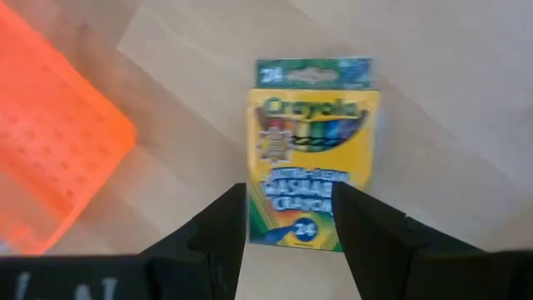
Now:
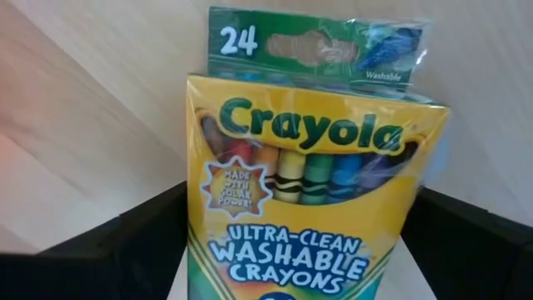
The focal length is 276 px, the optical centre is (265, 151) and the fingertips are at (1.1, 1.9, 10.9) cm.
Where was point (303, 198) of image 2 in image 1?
[310, 148]
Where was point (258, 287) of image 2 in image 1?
[291, 215]
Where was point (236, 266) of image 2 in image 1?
[277, 198]
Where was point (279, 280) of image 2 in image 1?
[303, 207]
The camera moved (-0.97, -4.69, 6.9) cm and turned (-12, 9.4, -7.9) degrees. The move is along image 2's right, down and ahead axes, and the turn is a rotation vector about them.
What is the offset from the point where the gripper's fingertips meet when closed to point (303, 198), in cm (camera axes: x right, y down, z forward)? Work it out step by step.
In image 1: (310, 148)
Lens distortion: small
With the camera's turn undone = (310, 148) rotated by (12, -9.4, 7.9) degrees = (269, 93)
Disparity in y = 93 - 198 = -105 px
Pixels from centre = 93 - 151 = -58 px
Depth = (focal length * move down - pixels from centre * move ahead) / disparity = (276 * (-4.69) - (-58) * 6.9) / (-105) = (-1294.44 - (-400.2)) / (-105) = -894.24 / (-105) = 8.5 cm
Right of the camera = (x - centre x) * depth / focal length = (303 - 265) * 8.5 / 276 = 1.2 cm
Down from the camera = (y - centre y) * depth / focal length = (198 - 151) * 8.5 / 276 = 1.4 cm
Offset = (right, down, depth) - fingertips = (1.2, 1.4, 8.5) - (1.1, 1.9, 10.9) = (0.1, -0.5, -2.4) cm
Between the fingers? maybe
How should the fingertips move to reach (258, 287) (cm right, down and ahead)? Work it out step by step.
In image 1: (291, 215)
Lens distortion: small
With the camera's turn undone = (291, 215) rotated by (12, -9.4, 7.9) degrees = (241, 156)
Disparity in y = 156 - 287 = -131 px
Pixels from centre = 156 - 151 = 5 px
Depth = (focal length * move down - pixels from centre * move ahead) / disparity = (276 * (-4.69) - 5 * 6.9) / (-131) = (-1294.44 - 34.5) / (-131) = -1328.94 / (-131) = 10.1 cm
Right of the camera = (x - centre x) * depth / focal length = (258 - 265) * 10.1 / 276 = -0.3 cm
Down from the camera = (y - centre y) * depth / focal length = (287 - 151) * 10.1 / 276 = 5.0 cm
Offset = (right, down, depth) - fingertips = (-0.3, 5.0, 10.1) - (1.1, 1.9, 10.9) = (-1.4, 3.1, -0.8) cm
Between the fingers? no
